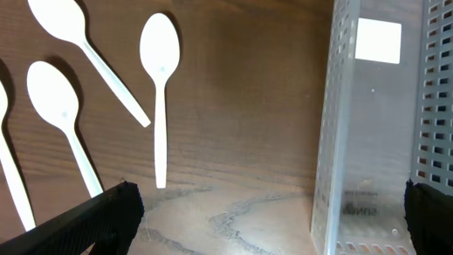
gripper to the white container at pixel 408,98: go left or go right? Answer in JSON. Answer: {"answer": "right"}
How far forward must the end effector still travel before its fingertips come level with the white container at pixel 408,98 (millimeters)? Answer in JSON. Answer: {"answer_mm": 208}
